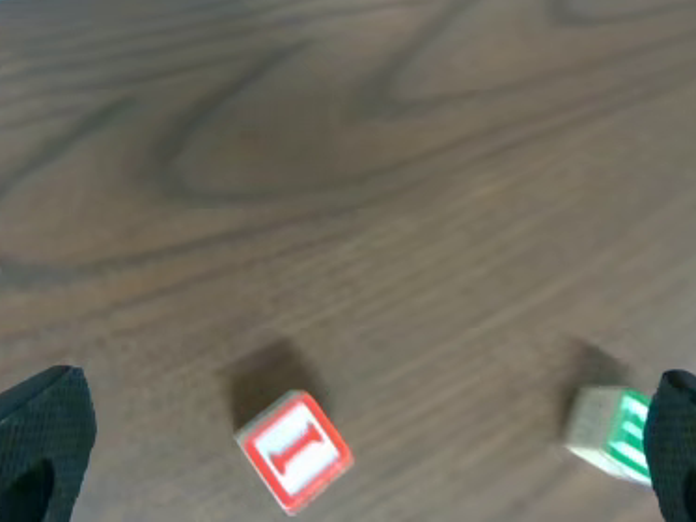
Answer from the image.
### How much do I need to move up or down, in my own frame, to center the gripper on the block at (292, 444)? Reply in plain English.
About 10.6 centimeters down.

### How far should the end effector advance along its axis to be level with the block at (292, 444)? Reply in plain English.
8.3 centimeters along the approach axis.

### hmm, the block at (292, 444)... left of my hand or right? Reply in plain English.
That's left.

